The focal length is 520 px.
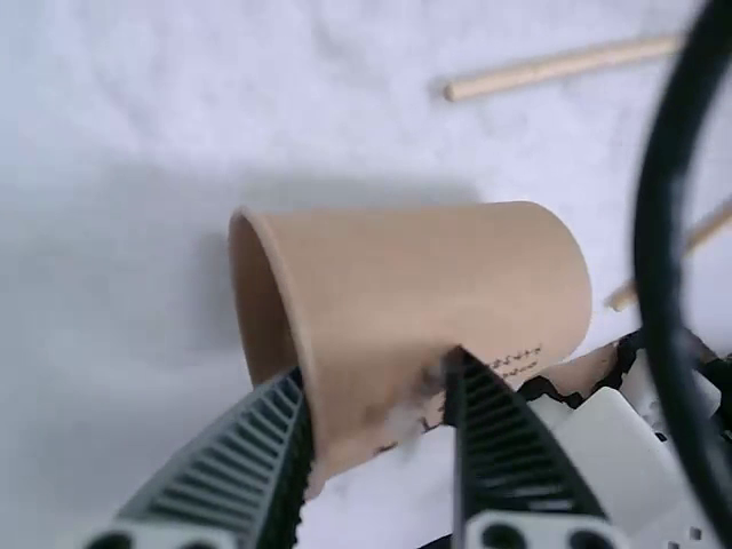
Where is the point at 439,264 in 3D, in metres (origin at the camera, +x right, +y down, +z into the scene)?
(0.023, -0.001, 0.138)

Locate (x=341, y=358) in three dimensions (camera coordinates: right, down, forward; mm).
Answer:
(-3, 21, 119)

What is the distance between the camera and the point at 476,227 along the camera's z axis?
5.97 inches

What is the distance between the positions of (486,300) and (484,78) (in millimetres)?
62

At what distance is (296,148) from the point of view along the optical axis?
14.2 cm

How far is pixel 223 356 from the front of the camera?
0.183 metres

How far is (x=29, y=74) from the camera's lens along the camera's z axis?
0.115 m

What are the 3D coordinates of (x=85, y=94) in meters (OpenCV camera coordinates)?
(-0.062, -0.040, 0.120)

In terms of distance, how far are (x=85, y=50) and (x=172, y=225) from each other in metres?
0.048

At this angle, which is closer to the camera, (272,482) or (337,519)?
(272,482)

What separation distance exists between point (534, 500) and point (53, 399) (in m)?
0.154

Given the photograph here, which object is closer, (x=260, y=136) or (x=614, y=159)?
(x=260, y=136)

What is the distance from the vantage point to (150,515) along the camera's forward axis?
84 millimetres

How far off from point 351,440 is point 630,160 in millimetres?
137

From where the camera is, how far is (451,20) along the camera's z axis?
13.4cm

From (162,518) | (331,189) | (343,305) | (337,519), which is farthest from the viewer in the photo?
(337,519)

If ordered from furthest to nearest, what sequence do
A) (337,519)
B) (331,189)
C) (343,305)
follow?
(337,519) → (331,189) → (343,305)

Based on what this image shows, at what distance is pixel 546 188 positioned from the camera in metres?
0.179

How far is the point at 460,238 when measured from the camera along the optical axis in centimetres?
14.6

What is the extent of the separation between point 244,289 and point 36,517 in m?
0.139

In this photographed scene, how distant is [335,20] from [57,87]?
66mm

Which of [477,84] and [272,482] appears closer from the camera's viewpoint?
[272,482]

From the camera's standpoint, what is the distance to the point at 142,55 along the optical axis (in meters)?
0.119
